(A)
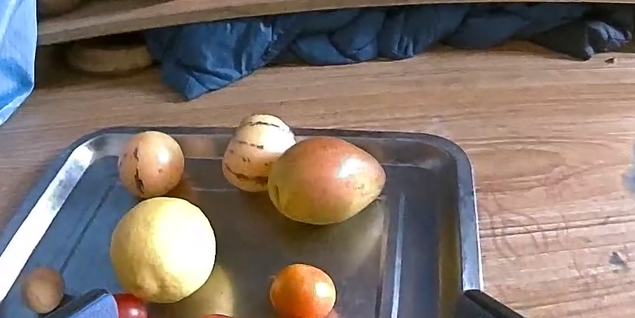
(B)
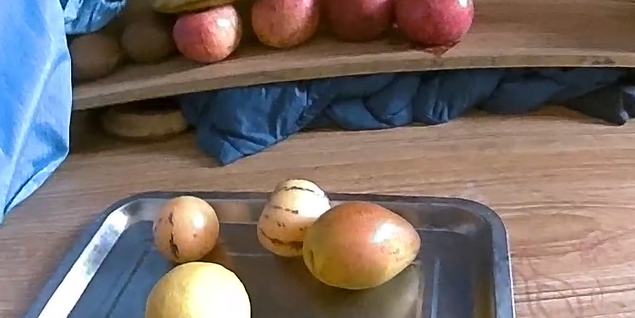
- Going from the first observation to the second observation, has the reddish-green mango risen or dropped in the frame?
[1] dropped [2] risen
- 1
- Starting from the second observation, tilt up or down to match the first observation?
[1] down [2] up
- 1
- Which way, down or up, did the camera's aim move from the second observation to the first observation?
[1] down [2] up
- 1
